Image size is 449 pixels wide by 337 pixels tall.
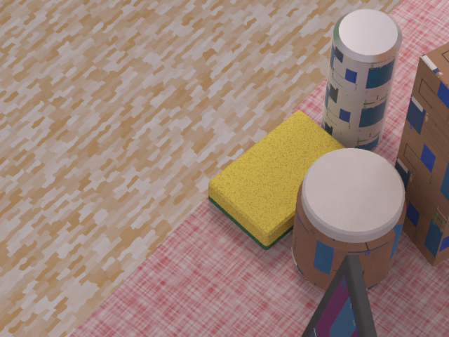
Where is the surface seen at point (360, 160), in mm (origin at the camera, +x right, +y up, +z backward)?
(102, 6, -922)

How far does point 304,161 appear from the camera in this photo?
1004mm

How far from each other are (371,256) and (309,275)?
0.064 meters

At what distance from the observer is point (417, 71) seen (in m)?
0.855

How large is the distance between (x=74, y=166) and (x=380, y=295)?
1202mm

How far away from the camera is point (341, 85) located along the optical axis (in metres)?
0.964

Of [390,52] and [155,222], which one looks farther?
[155,222]

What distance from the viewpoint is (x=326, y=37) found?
7.414 ft

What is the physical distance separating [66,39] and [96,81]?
113 mm

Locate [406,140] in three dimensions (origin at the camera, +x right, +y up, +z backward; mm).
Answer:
(136, 21, -919)

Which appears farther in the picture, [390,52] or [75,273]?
[75,273]

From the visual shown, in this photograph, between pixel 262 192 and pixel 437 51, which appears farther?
pixel 262 192

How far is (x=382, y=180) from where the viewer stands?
91.3 cm

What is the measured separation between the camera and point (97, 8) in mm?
2293

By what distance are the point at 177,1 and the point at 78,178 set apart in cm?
42.4

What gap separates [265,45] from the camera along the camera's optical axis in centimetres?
224.8

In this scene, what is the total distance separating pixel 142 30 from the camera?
226.5 centimetres
